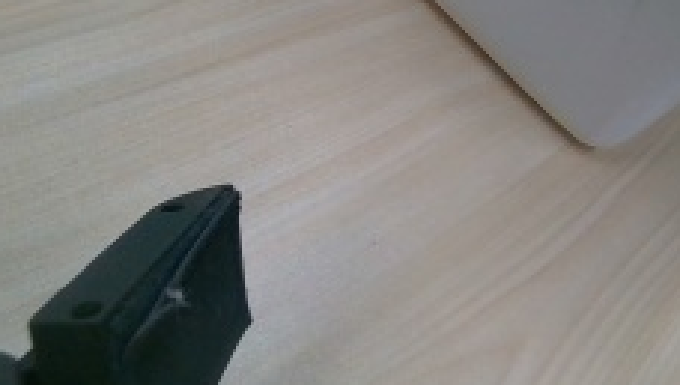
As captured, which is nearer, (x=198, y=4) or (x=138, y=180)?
(x=138, y=180)

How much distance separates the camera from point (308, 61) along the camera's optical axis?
0.24m

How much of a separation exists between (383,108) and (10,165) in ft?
0.39

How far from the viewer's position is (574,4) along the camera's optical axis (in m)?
0.22

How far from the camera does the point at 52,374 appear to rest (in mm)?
69

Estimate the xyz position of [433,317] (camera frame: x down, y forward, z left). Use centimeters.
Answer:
(3.7, 19.0, -2.8)

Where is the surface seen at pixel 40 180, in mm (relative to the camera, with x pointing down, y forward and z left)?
(-3, 190, 82)

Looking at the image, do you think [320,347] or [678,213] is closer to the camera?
[320,347]

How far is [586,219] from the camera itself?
224mm

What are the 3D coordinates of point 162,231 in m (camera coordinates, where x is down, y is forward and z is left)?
(0.005, 0.086, 0.022)

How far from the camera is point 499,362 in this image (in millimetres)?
182

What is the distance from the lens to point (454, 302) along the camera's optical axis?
19.4 centimetres

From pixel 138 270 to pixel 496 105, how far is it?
0.20m

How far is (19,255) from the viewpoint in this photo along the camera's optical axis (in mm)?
177

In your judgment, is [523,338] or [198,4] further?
[198,4]

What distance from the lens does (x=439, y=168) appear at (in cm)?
22.6

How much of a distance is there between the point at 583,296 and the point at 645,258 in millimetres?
36

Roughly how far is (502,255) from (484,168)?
3.7cm

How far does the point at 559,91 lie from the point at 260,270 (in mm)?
134

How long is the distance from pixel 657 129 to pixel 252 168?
176 mm

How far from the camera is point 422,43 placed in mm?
266
